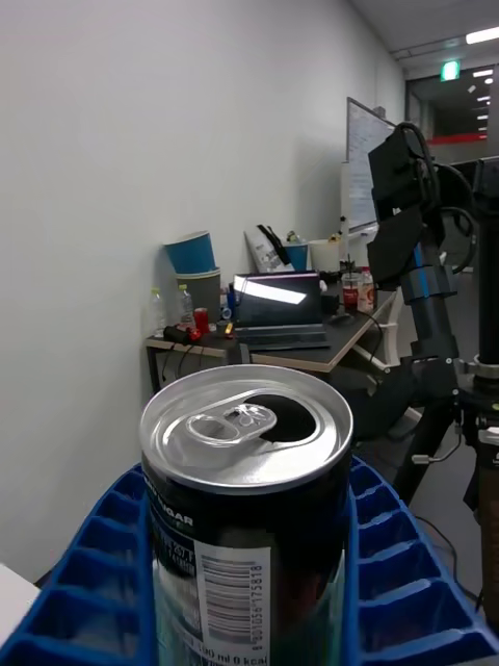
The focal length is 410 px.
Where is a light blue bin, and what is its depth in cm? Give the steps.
Position in the image: (191, 253)
Opposite edges: (170, 258), (212, 250)
Size in pixels = √((212 - 170)² + (258 - 250)²) = 43 px
True size ≈ 18.6 cm
Distance from the camera = focal length × true size / size in pixels = 410 × 18.6 / 43 = 177.3 cm
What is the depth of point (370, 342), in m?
2.036
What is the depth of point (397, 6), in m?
3.641
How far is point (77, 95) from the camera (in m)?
1.312
